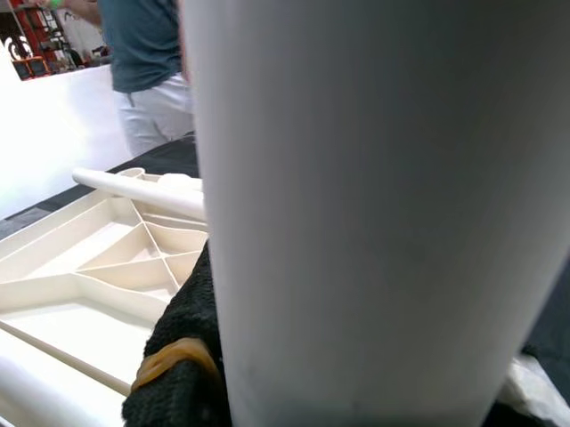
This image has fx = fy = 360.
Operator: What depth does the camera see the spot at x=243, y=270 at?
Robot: around 6.0 centimetres
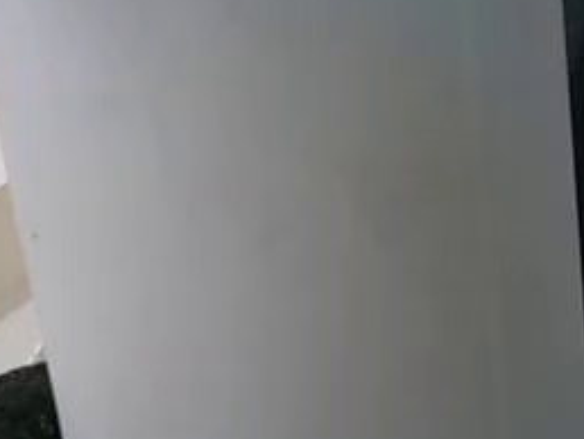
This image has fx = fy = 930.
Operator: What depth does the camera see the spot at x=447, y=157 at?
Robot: around 5.7 centimetres
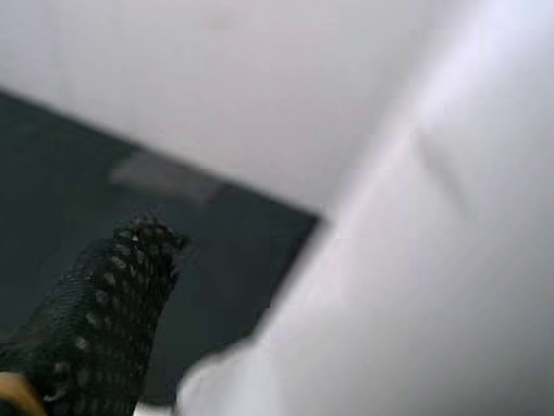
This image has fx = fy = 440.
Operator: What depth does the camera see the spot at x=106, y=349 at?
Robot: around 6.4 centimetres
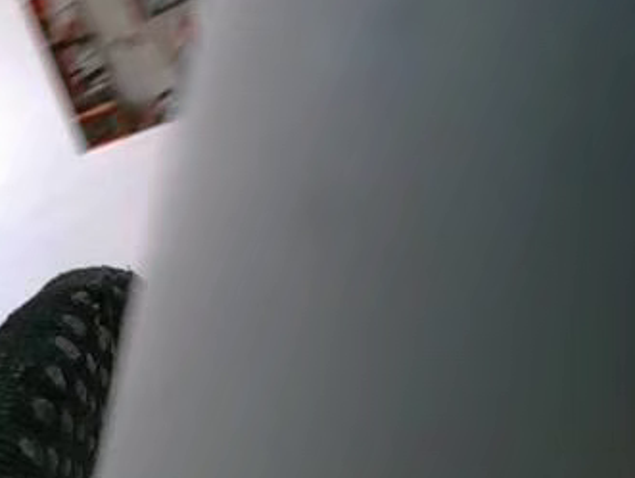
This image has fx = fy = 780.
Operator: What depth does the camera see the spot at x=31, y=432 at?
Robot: around 6.3 centimetres
